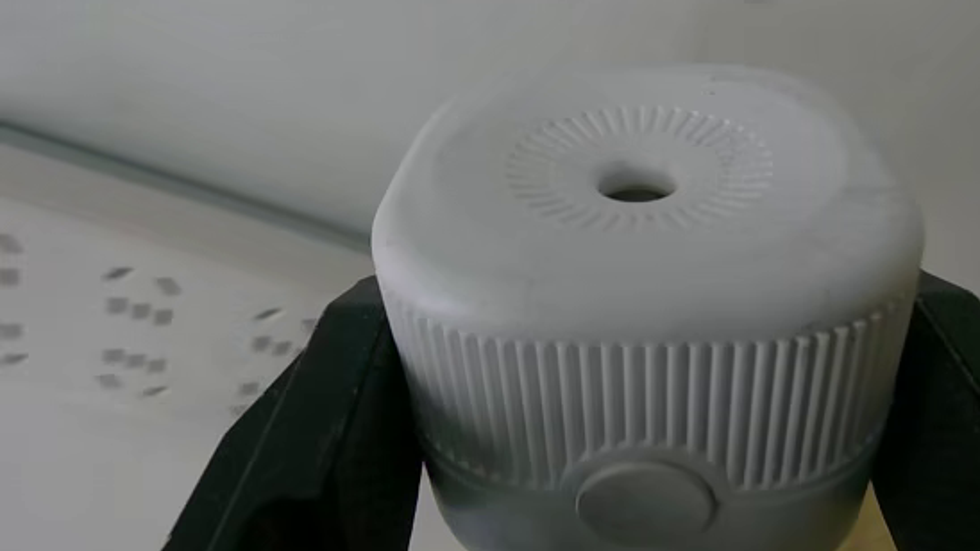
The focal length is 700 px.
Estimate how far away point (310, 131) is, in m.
0.204
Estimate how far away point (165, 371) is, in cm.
23.9
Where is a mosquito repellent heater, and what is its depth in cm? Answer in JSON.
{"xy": [642, 285], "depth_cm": 6.1}
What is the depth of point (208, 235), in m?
0.203
